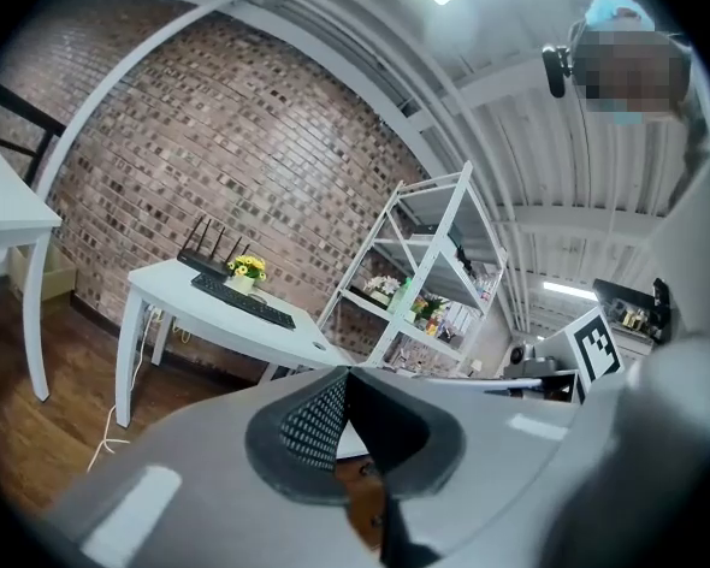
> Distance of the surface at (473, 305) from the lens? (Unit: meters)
1.280 m.
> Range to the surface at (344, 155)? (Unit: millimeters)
1107 mm.
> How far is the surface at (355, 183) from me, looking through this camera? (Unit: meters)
1.194 m.
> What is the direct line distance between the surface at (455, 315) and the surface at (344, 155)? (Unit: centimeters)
233.0 cm.
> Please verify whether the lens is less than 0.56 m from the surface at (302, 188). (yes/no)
No.
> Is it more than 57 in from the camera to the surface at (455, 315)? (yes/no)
Yes.
